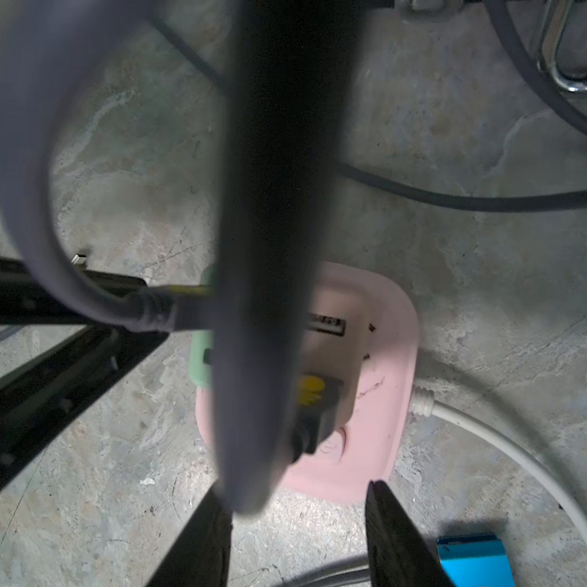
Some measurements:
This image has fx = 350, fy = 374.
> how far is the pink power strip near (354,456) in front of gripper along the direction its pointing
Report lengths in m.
roughly 0.044 m
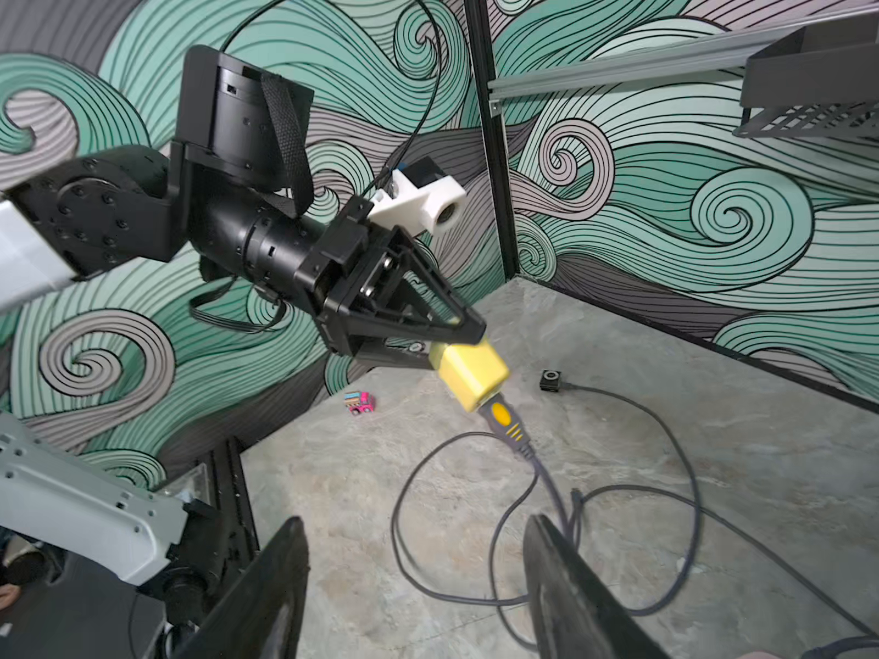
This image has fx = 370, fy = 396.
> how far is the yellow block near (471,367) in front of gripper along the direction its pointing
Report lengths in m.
roughly 0.117 m
